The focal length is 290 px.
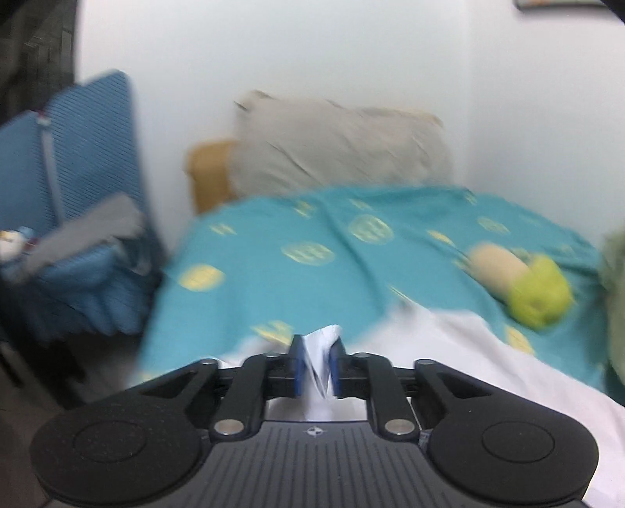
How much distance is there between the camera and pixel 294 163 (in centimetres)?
74.3

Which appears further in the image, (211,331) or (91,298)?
(91,298)

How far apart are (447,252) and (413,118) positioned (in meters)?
0.550

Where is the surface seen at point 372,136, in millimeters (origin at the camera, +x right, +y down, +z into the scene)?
(159, -370, 748)

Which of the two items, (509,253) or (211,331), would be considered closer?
(211,331)

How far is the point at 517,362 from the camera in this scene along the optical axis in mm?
246

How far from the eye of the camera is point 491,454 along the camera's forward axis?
4.3 cm

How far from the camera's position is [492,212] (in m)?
0.690

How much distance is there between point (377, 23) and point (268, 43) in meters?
0.396

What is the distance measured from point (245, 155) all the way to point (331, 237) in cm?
39.3

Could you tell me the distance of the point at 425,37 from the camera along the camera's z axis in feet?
2.547

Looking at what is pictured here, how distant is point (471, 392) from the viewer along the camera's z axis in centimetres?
7.5

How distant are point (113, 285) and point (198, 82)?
26.83 inches

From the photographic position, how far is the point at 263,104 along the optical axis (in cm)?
75.2

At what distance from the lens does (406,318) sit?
0.336 meters

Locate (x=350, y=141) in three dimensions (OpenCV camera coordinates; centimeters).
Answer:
(9.6, -34.8, 74.1)

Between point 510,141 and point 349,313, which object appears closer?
point 349,313

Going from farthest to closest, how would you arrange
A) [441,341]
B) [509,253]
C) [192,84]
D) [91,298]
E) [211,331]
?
[192,84] > [91,298] > [509,253] > [211,331] > [441,341]

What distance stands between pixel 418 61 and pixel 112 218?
114.7 cm

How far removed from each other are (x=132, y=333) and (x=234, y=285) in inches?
17.61

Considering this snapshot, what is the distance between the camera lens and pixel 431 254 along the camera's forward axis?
0.485 m

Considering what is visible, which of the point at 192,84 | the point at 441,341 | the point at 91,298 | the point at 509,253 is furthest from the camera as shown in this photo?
the point at 192,84

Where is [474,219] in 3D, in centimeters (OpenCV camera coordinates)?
(39.7, -12.3, 64.6)
